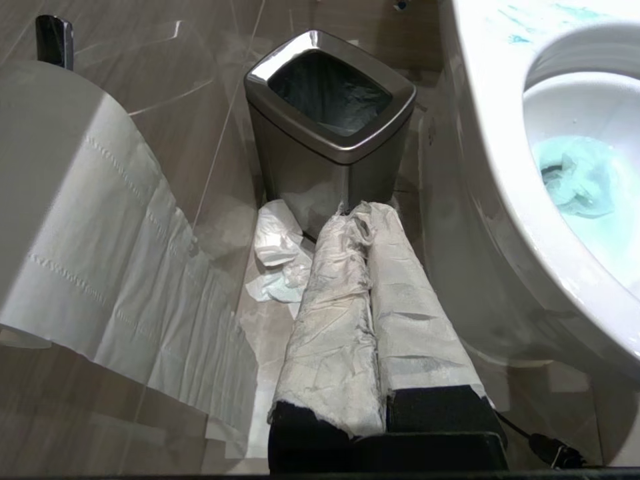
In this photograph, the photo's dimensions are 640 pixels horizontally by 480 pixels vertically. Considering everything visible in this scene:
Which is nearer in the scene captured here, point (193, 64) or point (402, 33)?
point (193, 64)

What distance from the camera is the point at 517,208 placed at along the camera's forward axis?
0.38 metres

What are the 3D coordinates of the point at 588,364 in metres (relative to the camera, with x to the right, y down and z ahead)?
(0.254, 0.118, 0.405)

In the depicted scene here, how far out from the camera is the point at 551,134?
60.4 centimetres

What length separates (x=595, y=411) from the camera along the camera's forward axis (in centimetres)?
73.0

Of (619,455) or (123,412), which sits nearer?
(123,412)

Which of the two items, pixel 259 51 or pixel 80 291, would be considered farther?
pixel 259 51

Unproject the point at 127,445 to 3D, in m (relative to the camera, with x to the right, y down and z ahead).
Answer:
(-0.175, 0.187, 0.390)

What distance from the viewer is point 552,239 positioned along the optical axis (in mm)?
367

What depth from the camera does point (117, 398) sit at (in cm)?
36.7

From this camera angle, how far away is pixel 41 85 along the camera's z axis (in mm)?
170

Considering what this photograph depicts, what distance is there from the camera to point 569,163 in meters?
0.62

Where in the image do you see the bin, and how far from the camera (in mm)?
(331,113), 743 mm

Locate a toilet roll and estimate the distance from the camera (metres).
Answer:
[25,201], 0.155 metres

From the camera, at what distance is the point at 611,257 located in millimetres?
541

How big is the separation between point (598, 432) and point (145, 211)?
32.02 inches

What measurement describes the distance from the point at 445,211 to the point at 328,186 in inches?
10.17

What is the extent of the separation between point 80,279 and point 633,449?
2.844 feet

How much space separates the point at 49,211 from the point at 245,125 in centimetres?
59.8
